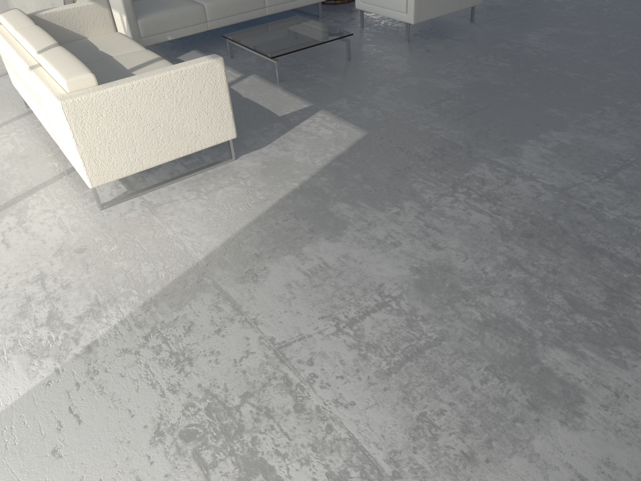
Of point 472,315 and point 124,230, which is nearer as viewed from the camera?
point 472,315

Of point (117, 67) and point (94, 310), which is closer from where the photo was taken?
point (94, 310)

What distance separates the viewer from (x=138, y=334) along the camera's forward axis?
6.77 feet

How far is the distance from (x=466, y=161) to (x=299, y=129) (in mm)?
1035

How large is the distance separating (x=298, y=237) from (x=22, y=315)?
3.80ft

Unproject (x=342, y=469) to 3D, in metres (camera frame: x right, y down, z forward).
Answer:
(0.06, 0.65, 1.57)

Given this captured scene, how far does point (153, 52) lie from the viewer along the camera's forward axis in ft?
11.8

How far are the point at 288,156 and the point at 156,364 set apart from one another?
1526mm

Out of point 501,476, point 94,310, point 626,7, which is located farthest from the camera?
point 626,7

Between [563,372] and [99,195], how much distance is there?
233cm

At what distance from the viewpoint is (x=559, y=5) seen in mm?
5077

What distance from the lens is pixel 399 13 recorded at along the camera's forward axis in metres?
4.46

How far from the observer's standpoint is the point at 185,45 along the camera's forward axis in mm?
4907

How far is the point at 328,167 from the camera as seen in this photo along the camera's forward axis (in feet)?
9.74

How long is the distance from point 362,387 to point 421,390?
19cm

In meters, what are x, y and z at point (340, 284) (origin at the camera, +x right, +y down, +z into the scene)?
(0.08, 0.18, 2.21)

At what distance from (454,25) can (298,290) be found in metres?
3.54

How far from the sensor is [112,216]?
273 cm

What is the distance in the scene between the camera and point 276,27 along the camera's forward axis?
4.49m

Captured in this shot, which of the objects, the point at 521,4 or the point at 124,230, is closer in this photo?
the point at 124,230

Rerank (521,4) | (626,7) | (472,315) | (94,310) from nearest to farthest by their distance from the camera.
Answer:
(472,315), (94,310), (626,7), (521,4)

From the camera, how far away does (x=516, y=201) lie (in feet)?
8.49

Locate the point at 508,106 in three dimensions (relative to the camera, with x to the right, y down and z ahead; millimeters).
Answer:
(1158, -823, 3418)
